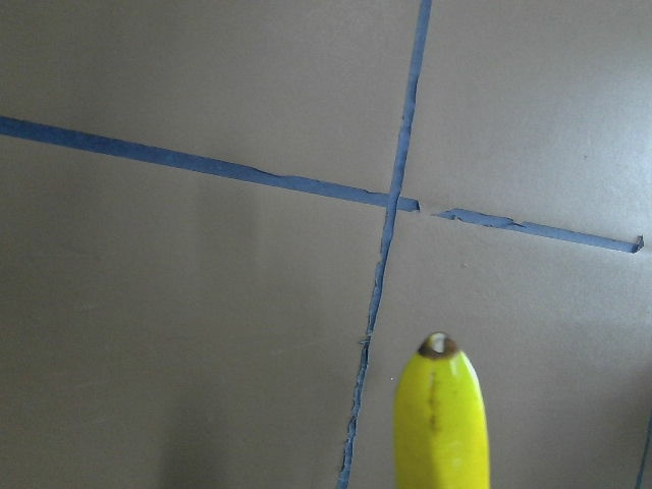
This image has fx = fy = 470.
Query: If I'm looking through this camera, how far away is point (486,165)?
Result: approx. 15.7 inches
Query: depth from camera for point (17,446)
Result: approx. 11.0 inches
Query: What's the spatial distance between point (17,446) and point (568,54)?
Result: approx. 20.3 inches
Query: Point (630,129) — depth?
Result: approx. 18.4 inches
